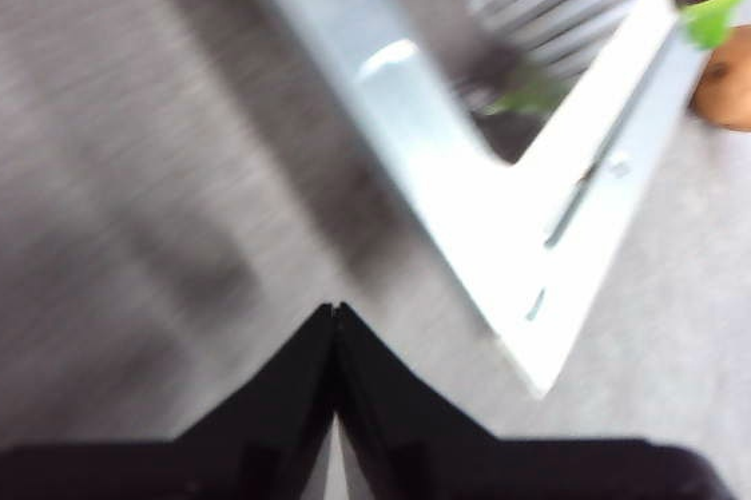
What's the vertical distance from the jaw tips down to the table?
33 mm
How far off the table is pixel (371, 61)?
44 mm
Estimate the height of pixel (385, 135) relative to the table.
43 mm
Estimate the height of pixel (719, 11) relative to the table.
79 mm
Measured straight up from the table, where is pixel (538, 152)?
41 mm
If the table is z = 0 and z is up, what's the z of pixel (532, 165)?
41 mm
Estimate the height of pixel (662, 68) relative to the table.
46 mm
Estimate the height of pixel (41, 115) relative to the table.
0 mm
